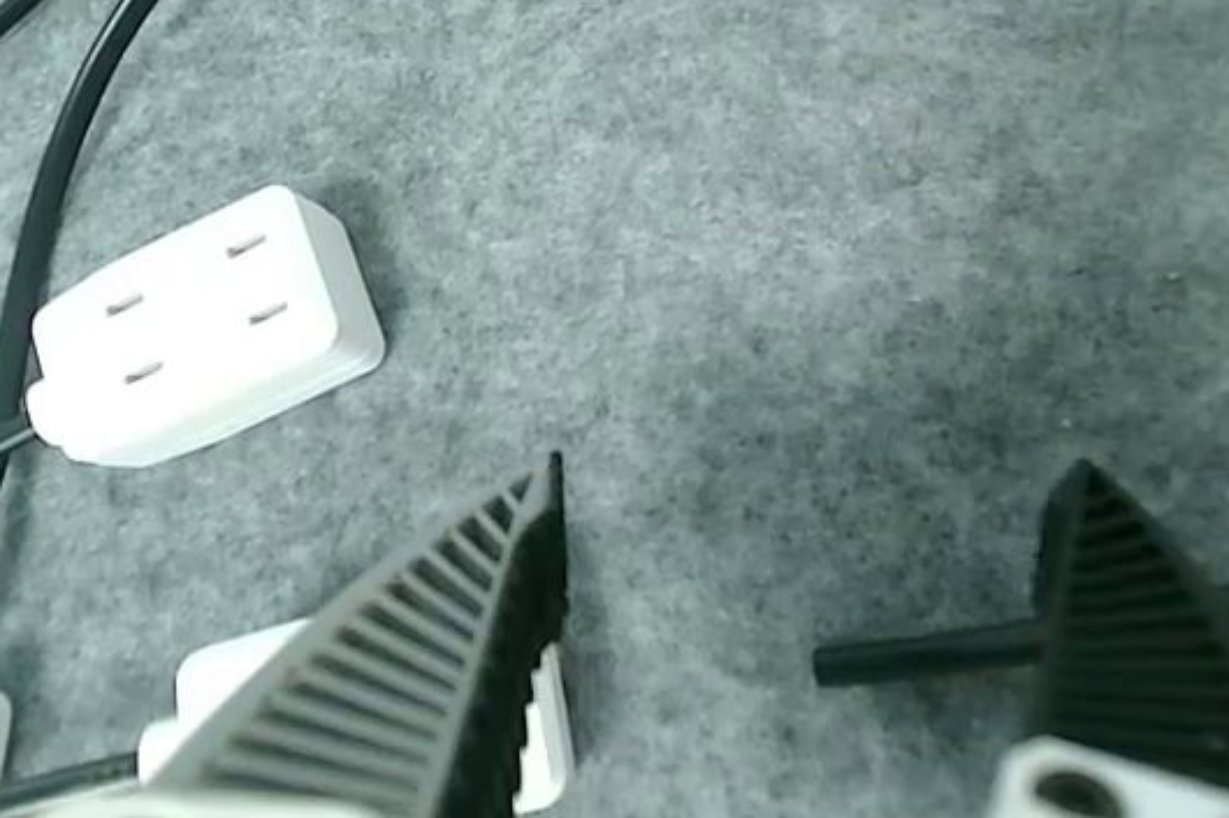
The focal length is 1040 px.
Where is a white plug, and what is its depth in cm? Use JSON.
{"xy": [237, 318], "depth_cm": 16.0}
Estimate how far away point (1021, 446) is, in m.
0.15
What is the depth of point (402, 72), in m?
0.19
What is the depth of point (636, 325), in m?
0.17
